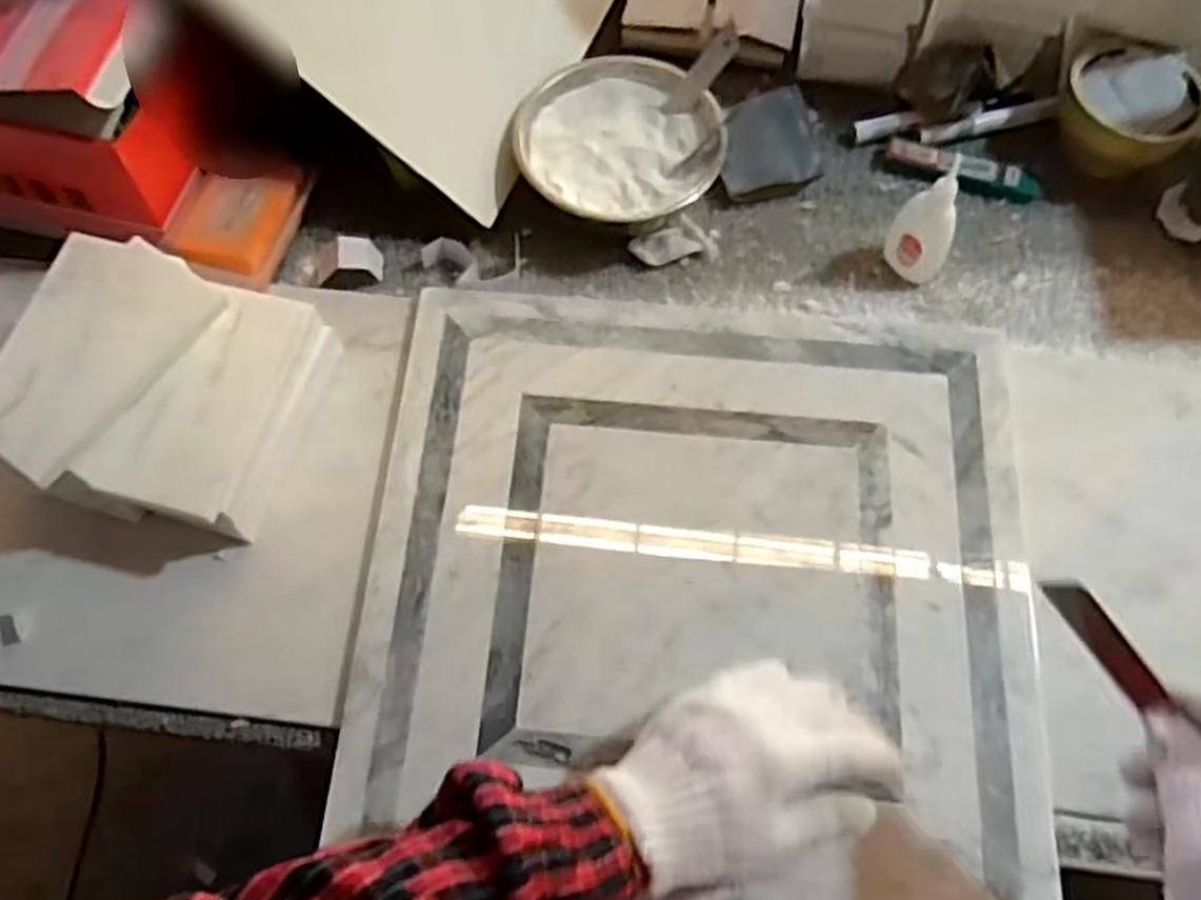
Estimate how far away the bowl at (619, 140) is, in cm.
61.6
